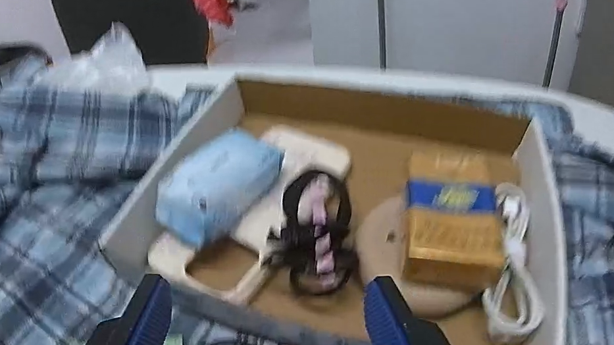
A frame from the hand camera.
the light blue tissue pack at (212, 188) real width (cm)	4.9
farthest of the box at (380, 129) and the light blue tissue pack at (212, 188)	box
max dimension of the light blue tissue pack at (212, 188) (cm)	7.9
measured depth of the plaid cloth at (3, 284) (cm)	24.7
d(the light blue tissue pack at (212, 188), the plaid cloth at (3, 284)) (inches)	7.0
